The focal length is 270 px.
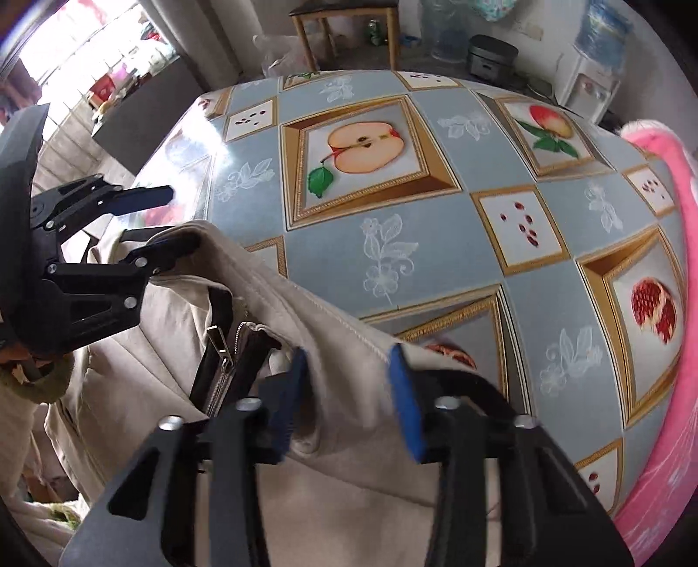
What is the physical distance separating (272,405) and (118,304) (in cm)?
9.8

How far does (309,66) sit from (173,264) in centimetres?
131.3

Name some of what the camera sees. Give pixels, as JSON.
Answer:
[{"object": "pink blanket", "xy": [675, 443]}]

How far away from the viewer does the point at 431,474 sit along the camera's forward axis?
0.394 feet

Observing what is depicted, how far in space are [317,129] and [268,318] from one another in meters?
0.183

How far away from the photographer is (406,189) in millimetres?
184

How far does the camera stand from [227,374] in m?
0.156

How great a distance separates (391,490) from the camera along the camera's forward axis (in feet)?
0.393

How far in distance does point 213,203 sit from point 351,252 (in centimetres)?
13.8

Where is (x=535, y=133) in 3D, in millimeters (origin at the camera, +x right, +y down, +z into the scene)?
(188, -154, 183)

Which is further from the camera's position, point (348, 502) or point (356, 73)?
point (356, 73)

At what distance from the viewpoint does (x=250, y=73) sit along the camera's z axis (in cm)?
110.4

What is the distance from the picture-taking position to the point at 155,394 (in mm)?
145

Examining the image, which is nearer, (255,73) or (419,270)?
(419,270)

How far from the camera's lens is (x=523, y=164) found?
0.578 feet

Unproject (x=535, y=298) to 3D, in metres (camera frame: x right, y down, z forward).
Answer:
(0.125, 0.006, 0.147)

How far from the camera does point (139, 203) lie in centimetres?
14.9

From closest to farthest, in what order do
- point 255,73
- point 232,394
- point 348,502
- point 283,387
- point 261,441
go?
point 261,441 < point 283,387 < point 348,502 < point 232,394 < point 255,73
